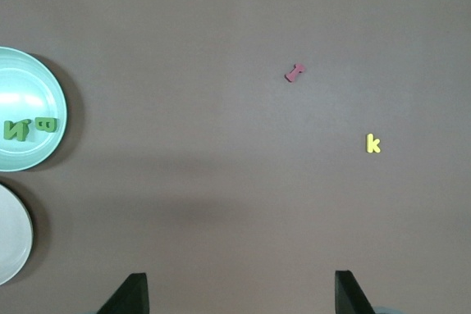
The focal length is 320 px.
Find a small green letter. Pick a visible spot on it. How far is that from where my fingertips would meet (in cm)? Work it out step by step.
Where the fingertips would meet: at (242, 275), depth: about 16.4 cm
Small green letter: at (43, 124), depth: about 52.1 cm
Forward = object depth - fingertip depth = 52.1 - 16.4 = 35.7 cm
Right of the fingertips: about -35.3 cm
Down from the fingertips: about -12.0 cm
Distance = sqrt(forward^2 + right^2 + down^2) = sqrt(35.7^2 + (-35.3)^2 + (-12.0)^2) = 51.6 cm
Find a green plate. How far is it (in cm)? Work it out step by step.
Pixel: (33, 105)
Opposite edges: (33, 57), (33, 166)
Span in the image = 166 - 57 = 109 px
Actual span: about 17.4 cm
Distance = focal length * actual span / span in the image = 320 * 17.4 / 109 = 51.1 cm
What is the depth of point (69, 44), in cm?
52.2
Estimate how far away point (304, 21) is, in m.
0.537
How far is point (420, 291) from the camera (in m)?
0.595
